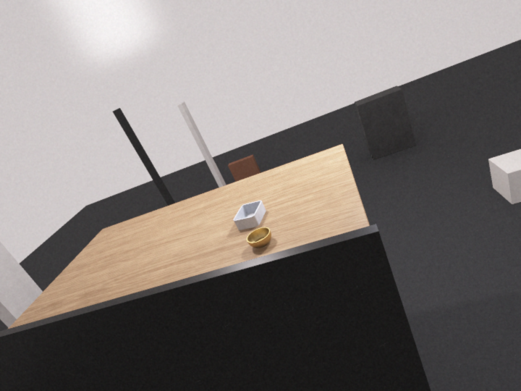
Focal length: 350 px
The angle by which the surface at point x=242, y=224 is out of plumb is 0°.
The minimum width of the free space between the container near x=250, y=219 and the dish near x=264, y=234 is 3.0 inches.
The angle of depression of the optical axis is 22°.
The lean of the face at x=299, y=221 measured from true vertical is 90°.
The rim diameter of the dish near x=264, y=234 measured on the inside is 2.6 inches.
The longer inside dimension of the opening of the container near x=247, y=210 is 3.7 inches.
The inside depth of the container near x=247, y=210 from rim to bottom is 1.3 inches.
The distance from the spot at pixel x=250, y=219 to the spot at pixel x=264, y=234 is 3.8 inches.
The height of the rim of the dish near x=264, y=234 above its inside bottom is 1.0 inches.
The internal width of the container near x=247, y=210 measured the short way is 2.8 inches.
